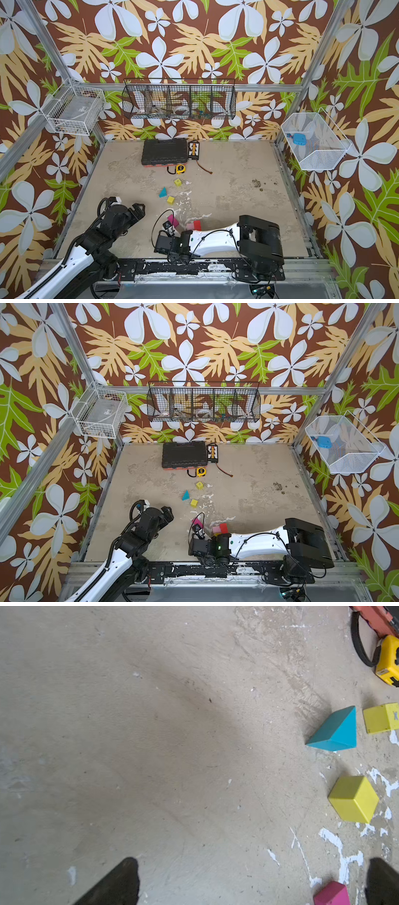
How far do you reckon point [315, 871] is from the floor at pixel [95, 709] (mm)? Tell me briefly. The distance is about 212 millimetres.
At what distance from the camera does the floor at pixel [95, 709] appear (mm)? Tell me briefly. About 161 millimetres.
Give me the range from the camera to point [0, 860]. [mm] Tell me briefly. About 142 millimetres from the camera.
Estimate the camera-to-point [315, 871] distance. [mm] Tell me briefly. Approximately 209 millimetres.
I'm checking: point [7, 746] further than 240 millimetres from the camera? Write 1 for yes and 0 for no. 0
